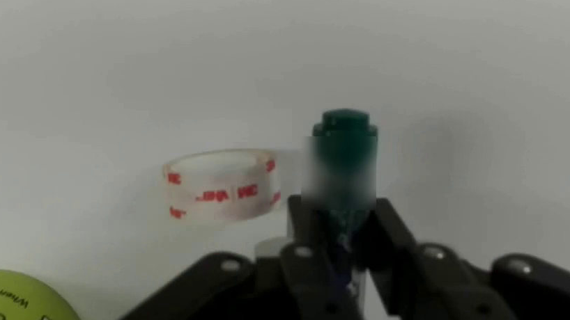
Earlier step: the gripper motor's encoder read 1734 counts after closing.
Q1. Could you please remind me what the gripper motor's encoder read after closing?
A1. 1734 counts

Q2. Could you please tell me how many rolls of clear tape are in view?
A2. One roll

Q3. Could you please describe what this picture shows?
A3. A black gripper is around an upright object with a dark green top, with a clear ring-shaped roll beside it and part of a yellow-green round object at the lower left, all on a pale surface.

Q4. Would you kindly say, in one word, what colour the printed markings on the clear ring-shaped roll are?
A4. Red

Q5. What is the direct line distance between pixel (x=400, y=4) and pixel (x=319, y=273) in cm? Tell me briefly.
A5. The 3D distance between pixel (x=400, y=4) and pixel (x=319, y=273) comes to 12.2cm.

